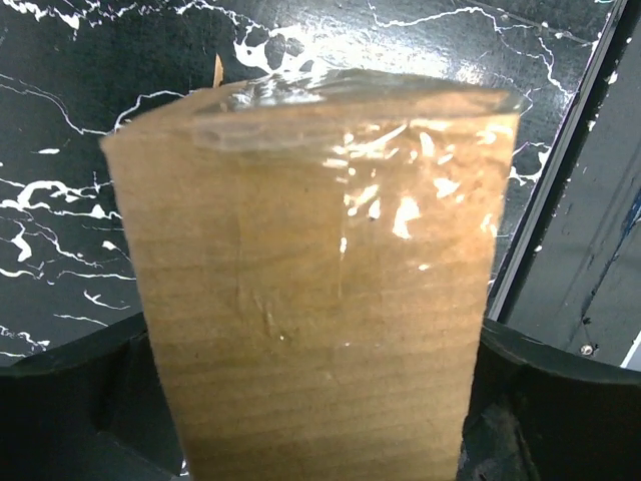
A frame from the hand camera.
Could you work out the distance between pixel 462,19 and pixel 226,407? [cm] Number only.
23.1
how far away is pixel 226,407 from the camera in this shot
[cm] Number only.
6.1
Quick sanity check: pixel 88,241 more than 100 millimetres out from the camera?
Yes.
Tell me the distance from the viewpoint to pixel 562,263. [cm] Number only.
28.1
